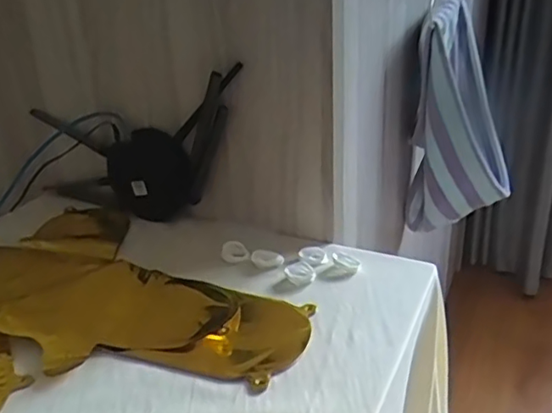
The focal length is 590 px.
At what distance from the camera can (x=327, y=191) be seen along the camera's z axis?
681mm

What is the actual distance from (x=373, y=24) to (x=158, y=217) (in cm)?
35.9

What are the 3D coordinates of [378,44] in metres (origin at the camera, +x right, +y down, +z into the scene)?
(0.131, -0.207, 0.749)

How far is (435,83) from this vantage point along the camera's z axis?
0.838m

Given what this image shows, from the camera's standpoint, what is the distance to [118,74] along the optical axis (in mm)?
732

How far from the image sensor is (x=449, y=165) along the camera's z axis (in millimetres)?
933

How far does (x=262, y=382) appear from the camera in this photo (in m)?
0.489

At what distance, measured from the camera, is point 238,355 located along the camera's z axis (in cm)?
52.8

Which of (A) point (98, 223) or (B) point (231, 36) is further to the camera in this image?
(A) point (98, 223)

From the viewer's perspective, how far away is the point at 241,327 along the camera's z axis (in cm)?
55.9

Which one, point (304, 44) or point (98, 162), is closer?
point (304, 44)

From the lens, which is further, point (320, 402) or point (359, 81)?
point (359, 81)

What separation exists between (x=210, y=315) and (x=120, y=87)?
1.063ft

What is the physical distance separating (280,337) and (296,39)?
298 millimetres

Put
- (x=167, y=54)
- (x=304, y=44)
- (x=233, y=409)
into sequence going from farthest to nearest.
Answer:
1. (x=167, y=54)
2. (x=304, y=44)
3. (x=233, y=409)

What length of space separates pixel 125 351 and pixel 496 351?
1393 mm

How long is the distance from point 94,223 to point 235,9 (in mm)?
369

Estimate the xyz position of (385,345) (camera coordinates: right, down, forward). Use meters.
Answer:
(0.097, 0.124, 0.523)

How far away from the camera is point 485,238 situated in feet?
6.076

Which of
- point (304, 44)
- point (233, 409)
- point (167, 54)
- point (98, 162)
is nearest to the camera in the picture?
point (233, 409)

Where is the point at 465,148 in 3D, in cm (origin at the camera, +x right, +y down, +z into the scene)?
(29.4, -9.0, 90.7)

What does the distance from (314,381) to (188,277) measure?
0.211 metres

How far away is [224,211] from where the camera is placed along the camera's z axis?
28.84 inches
